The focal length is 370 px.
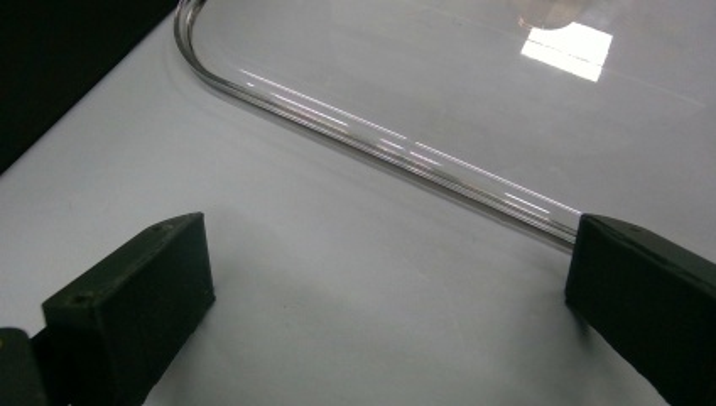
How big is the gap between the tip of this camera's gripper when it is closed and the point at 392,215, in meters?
0.034

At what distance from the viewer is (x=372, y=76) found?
173 millimetres

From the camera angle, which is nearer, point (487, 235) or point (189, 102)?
point (487, 235)

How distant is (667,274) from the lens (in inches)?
2.86

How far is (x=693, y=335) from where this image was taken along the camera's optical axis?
69 millimetres

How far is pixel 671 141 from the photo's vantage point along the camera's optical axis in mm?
157

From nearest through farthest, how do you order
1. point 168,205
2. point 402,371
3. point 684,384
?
1. point 684,384
2. point 402,371
3. point 168,205

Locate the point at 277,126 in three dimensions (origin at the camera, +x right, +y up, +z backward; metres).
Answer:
(-0.036, 0.034, -0.164)

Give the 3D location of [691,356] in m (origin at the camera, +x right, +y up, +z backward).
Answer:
(0.063, -0.029, -0.069)

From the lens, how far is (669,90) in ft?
0.549

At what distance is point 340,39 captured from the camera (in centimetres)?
18.3

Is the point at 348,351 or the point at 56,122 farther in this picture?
the point at 56,122

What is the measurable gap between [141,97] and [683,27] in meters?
0.268

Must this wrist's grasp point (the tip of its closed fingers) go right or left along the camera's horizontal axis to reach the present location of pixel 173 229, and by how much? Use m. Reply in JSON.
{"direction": "left", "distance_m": 0.052}

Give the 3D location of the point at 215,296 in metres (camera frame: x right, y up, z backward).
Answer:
(-0.052, -0.034, -0.133)

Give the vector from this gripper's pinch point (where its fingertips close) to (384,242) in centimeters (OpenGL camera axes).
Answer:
(0.1, -0.9, -2.9)

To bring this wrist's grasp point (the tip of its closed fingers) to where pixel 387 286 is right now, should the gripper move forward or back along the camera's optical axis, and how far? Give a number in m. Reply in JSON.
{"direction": "forward", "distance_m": 0.023}

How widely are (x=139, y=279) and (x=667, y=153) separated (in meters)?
0.196

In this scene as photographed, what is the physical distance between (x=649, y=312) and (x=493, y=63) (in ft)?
0.436

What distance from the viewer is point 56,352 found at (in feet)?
0.205

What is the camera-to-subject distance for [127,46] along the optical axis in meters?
0.180

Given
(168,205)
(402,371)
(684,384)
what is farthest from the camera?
(168,205)

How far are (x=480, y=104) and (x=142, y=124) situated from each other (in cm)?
15.3

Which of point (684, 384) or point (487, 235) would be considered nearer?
point (684, 384)

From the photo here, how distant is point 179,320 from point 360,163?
3.66 inches

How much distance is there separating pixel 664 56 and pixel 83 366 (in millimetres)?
246

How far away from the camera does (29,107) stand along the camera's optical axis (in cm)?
15.5
